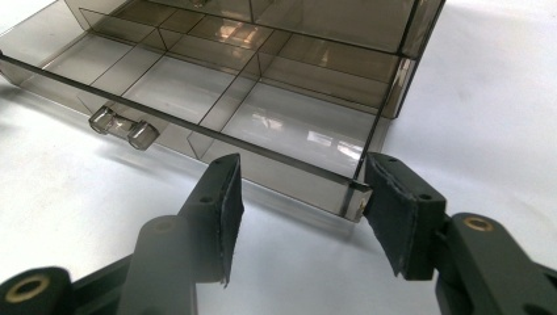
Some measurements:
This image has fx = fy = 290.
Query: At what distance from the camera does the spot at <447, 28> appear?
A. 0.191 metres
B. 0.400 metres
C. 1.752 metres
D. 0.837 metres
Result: A
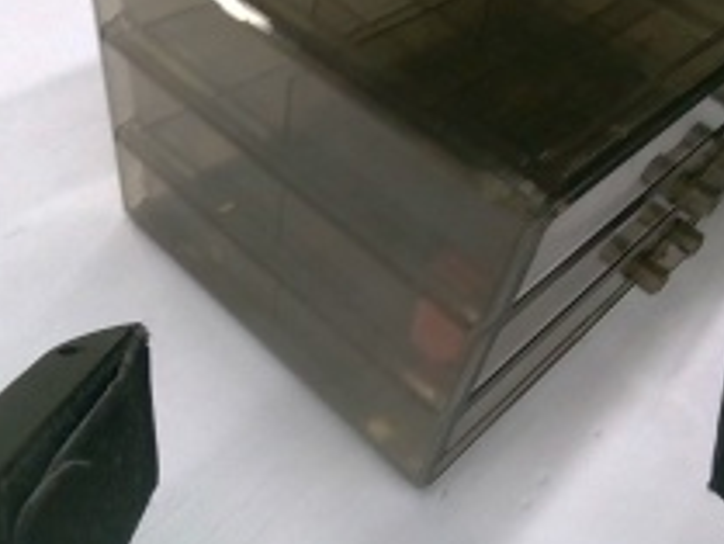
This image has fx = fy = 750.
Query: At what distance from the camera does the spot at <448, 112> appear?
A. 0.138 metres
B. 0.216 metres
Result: A
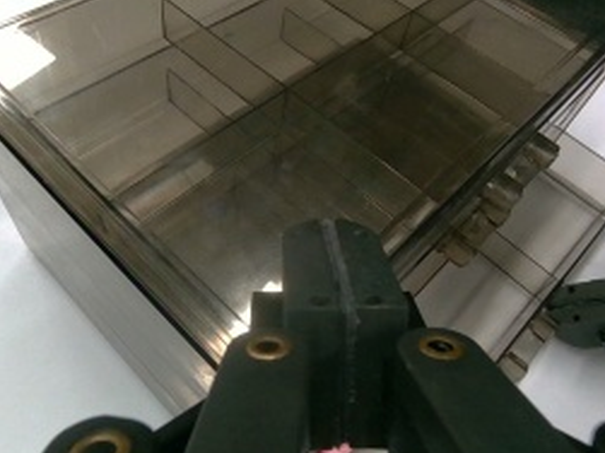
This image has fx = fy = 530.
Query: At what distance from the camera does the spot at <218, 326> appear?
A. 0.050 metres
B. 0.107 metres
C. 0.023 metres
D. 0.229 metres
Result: B
